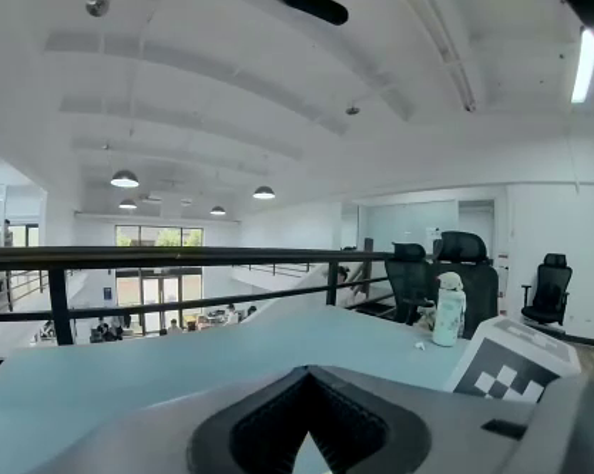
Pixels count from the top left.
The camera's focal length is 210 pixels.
Operator: For this image, is point <416, 382> less than 0.87 m away from the camera?
Robot: yes
Operator: Checking: how far is point <116, 312> from my camera right now? In m, please. Use a full sentence.
Robot: Point <116, 312> is at a depth of 0.589 m.
Operator: Tell me the distance from the camera to point <249, 350>. In m, please. Use a full sentence.
Robot: The z-distance from the camera to point <249, 350> is 0.506 m.
Operator: distance from camera to point <265, 93>? In m, please. Use a full sentence.
Robot: The depth at point <265, 93> is 3.445 m.
